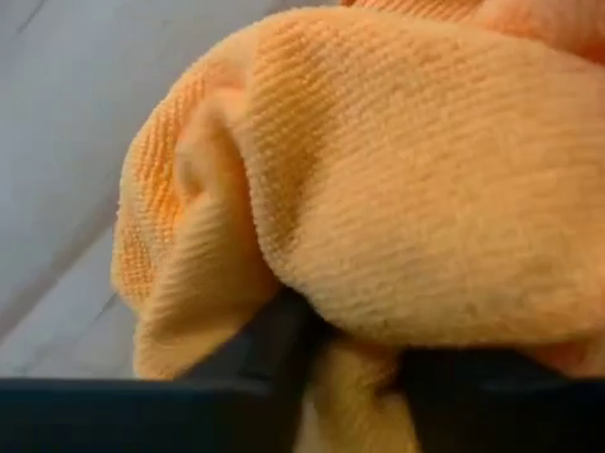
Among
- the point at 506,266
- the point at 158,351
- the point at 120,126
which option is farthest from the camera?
the point at 120,126

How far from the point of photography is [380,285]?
0.071 m

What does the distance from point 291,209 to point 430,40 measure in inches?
1.55

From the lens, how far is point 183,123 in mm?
88

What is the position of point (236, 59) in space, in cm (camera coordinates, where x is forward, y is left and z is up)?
(8.1, 1.3, 3.3)

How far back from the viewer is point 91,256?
0.119 m

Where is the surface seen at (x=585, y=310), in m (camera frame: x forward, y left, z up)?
(0.066, -0.047, -0.014)

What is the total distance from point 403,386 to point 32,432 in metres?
0.067

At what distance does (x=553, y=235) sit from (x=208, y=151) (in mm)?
65

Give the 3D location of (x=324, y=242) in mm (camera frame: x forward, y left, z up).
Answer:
(75, -4, -3)

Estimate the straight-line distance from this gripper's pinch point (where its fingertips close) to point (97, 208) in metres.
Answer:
0.077

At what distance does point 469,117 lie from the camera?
7.1 centimetres

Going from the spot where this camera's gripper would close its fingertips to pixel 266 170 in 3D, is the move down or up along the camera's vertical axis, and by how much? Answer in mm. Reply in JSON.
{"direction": "up", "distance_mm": 30}

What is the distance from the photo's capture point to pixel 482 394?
5.8 centimetres

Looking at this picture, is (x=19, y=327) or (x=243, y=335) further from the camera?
(x=19, y=327)

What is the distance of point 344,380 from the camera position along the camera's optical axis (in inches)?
3.10

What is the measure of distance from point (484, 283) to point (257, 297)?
0.045m

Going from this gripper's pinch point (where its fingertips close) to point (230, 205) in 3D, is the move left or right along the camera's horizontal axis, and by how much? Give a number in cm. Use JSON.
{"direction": "left", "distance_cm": 2.8}

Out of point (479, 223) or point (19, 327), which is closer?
point (479, 223)

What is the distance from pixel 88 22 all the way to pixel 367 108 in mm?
88

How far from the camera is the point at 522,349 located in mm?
68

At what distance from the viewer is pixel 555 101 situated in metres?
0.070

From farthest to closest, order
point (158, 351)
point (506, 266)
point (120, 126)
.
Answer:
1. point (120, 126)
2. point (158, 351)
3. point (506, 266)

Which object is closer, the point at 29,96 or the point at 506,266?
the point at 506,266

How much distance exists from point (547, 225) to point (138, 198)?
0.081m

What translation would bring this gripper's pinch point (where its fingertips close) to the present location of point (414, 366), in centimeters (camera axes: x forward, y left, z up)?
(-2.8, -0.8, -0.8)

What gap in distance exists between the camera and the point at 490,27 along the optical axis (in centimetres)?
7.6
